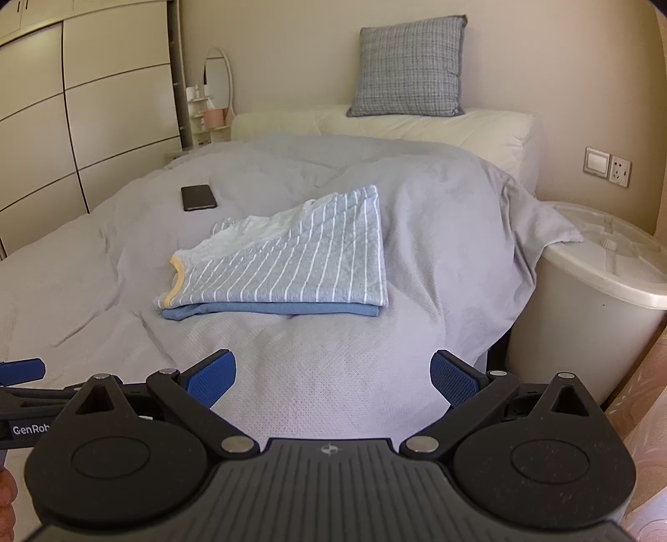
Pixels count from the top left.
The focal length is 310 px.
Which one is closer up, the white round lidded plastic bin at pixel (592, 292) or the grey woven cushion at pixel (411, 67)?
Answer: white round lidded plastic bin
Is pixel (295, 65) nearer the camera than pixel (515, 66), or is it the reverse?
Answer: pixel (515, 66)
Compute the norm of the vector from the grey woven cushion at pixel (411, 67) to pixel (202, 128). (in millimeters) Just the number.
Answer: 1735
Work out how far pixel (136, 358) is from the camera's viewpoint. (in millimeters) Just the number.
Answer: 307
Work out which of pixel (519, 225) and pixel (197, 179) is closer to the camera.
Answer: pixel (519, 225)
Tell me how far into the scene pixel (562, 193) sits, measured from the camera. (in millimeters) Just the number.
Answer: 752
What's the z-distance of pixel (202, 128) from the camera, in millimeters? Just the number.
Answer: 1918
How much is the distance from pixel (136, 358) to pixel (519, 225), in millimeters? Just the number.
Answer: 689
